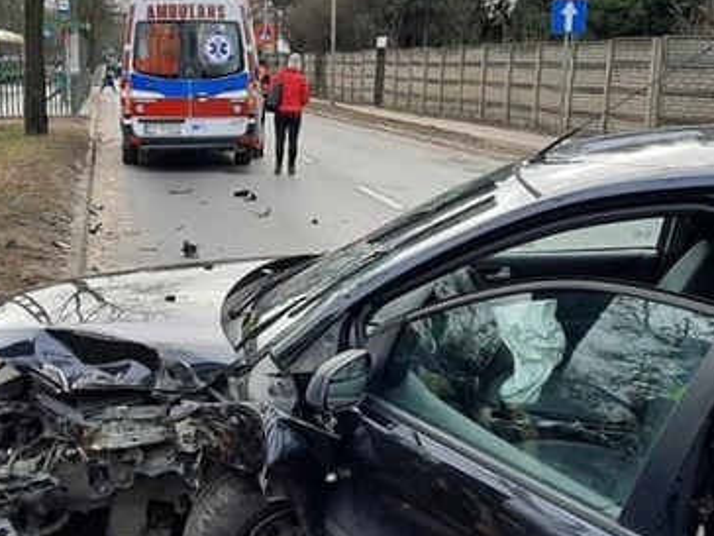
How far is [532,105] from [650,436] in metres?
24.7

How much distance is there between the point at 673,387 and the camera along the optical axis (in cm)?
256

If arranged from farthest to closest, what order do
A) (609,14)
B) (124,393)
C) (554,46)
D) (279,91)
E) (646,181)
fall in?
(609,14)
(554,46)
(279,91)
(124,393)
(646,181)

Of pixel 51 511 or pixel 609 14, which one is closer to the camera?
pixel 51 511

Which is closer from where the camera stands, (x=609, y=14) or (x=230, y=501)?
(x=230, y=501)

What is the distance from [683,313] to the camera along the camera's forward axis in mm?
2554

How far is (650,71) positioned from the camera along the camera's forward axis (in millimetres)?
21762

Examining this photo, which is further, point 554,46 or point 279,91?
point 554,46

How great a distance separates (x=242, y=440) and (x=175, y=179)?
45.6 feet

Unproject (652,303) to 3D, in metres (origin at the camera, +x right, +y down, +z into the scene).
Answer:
(0.68, 0.08, 2.60)

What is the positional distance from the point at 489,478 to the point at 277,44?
118 feet

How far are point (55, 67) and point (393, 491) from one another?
2143 inches

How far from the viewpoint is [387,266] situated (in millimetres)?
3173

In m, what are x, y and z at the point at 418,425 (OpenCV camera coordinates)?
(0.15, 0.39, 2.72)

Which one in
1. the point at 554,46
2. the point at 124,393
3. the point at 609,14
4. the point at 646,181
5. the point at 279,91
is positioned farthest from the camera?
the point at 609,14

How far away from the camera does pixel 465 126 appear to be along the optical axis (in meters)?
28.5

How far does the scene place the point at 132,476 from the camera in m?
3.36

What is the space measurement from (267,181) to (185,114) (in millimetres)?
2633

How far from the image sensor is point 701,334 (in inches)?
100

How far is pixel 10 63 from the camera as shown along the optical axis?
2056 inches

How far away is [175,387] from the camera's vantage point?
3.38 m

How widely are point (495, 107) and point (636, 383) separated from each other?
26.8 meters

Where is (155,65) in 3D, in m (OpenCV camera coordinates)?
(-3.32, -3.31, 18.16)
